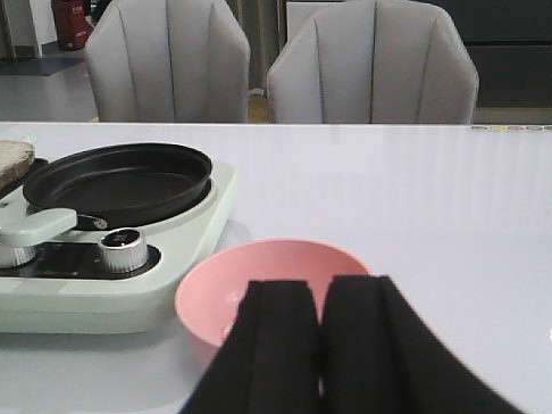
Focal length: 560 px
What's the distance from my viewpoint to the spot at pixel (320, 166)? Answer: approximately 72.9 cm
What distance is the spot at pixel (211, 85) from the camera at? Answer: approximately 177.0 cm
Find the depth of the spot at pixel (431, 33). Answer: approximately 123.0 cm
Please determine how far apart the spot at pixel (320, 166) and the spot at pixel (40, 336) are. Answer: approximately 40.2 cm
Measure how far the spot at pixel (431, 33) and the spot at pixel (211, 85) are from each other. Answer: approximately 77.4 cm
